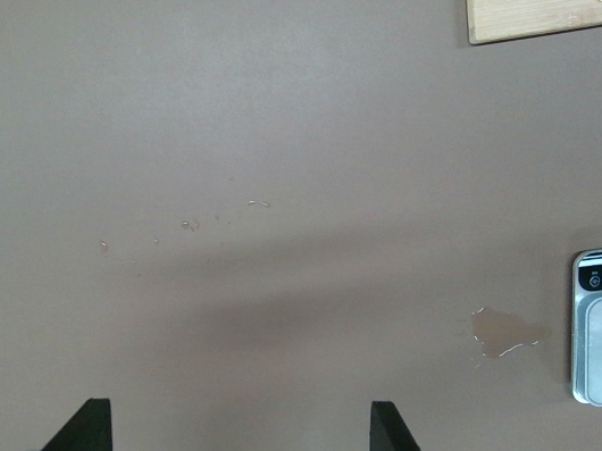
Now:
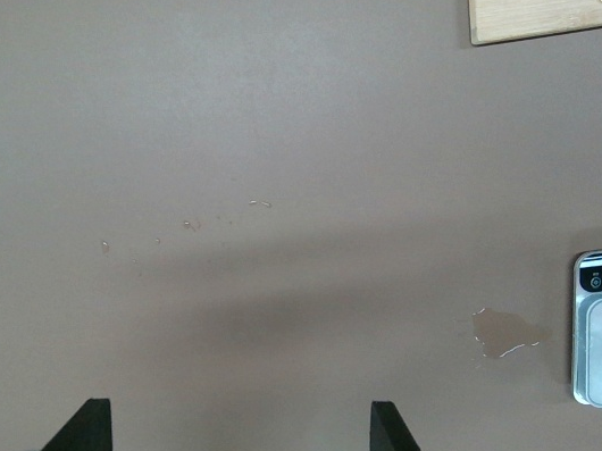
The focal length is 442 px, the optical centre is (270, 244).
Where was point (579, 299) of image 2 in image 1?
[579, 298]
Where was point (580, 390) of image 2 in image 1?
[580, 389]
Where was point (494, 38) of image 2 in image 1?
[492, 37]
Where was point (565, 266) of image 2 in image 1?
[564, 265]
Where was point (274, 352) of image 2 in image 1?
[273, 352]
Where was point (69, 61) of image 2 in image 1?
[68, 62]
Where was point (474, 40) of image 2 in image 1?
[472, 39]
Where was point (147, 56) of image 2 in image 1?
[145, 56]
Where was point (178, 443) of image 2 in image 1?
[178, 443]
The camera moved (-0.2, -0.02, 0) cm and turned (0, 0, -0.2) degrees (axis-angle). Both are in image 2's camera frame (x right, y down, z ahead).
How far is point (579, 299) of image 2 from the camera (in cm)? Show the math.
Same point in image 1: (579, 298)
Lens distortion: small
Corrected for the turn = (579, 298) rotated by (0, 0, 0.2) degrees = (579, 299)
Shift in x = 579 - 579 = 0 px, too small to triangulate
Depth by eye ≈ 52.6 cm
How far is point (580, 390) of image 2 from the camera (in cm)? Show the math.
Same point in image 1: (580, 389)
Lens distortion: small
Corrected for the turn = (580, 389) rotated by (0, 0, 0.2) degrees = (579, 390)
Shift in x = 579 - 580 = -1 px, too small to triangulate
Depth by eye ≈ 54.5 cm
